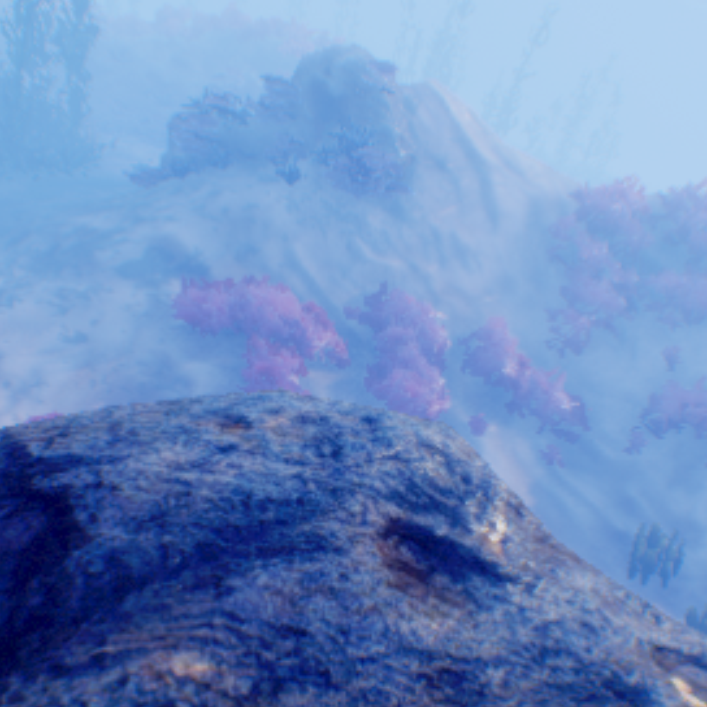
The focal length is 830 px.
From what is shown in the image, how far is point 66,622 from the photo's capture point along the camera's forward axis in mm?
3732

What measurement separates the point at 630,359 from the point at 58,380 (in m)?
10.5

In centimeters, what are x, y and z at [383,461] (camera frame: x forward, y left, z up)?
(450, -16, -61)

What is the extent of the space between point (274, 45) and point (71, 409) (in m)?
21.1

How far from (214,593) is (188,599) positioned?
0.12 m

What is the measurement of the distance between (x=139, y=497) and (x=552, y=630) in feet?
7.00

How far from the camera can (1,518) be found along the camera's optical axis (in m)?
3.99

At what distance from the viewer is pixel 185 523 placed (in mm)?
4014

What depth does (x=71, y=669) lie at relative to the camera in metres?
3.35

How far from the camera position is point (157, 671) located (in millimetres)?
3283

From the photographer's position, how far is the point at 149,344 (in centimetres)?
1288

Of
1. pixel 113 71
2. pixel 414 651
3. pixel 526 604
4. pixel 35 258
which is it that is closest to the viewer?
pixel 414 651

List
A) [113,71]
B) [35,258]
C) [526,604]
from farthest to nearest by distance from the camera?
[113,71]
[35,258]
[526,604]

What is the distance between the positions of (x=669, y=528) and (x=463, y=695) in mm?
10426

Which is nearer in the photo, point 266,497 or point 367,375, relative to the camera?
point 266,497

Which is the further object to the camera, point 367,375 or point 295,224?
point 295,224

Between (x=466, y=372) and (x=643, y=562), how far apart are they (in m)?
4.39

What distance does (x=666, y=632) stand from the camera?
4533 millimetres

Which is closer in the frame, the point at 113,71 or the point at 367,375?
the point at 367,375

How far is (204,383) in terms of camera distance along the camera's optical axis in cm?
1234

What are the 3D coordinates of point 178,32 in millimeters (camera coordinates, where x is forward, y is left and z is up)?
(31610, 6371, 11365)

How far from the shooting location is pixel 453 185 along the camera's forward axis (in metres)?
17.5

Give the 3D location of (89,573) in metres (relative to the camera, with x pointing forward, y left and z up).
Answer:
(3.85, 1.25, -1.06)
